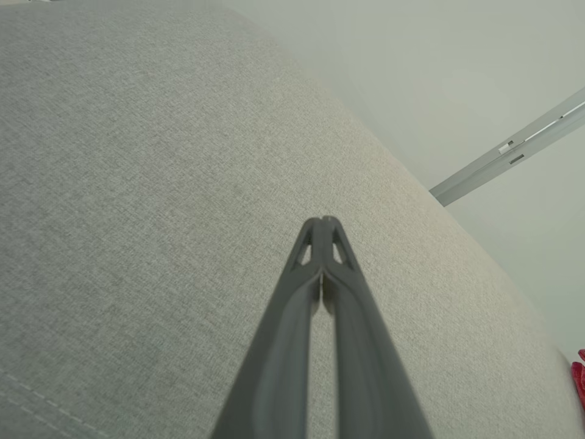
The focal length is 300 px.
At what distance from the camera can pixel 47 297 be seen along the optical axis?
14.0cm

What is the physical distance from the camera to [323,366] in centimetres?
19.9

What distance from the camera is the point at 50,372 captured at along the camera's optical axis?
0.133m

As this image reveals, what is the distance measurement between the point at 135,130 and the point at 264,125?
118mm

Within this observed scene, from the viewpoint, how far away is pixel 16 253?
140 mm

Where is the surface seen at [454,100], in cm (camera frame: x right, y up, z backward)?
(38.4, 28.2, -66.7)

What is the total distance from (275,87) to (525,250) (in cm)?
89.5

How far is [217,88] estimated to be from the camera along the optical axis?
10.76 inches

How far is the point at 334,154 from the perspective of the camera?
0.332 metres

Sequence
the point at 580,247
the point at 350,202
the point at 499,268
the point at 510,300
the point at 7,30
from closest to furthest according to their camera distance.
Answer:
the point at 7,30 → the point at 350,202 → the point at 510,300 → the point at 499,268 → the point at 580,247

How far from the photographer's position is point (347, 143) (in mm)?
370

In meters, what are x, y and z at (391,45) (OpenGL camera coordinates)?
(0.224, 0.395, -0.644)

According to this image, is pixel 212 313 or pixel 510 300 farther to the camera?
pixel 510 300

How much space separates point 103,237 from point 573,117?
890mm

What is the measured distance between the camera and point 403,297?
27.3 centimetres

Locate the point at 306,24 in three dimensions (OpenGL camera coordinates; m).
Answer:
(0.033, 0.457, -0.675)

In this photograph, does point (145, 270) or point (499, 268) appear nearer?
point (145, 270)

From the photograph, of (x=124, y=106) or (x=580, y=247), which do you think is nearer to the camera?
(x=124, y=106)

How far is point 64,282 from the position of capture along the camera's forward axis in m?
0.145

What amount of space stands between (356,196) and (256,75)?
17.4cm

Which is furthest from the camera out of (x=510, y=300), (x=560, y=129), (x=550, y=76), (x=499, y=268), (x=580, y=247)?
(x=580, y=247)

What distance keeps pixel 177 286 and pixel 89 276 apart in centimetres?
4.2

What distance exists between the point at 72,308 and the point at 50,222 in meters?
0.044
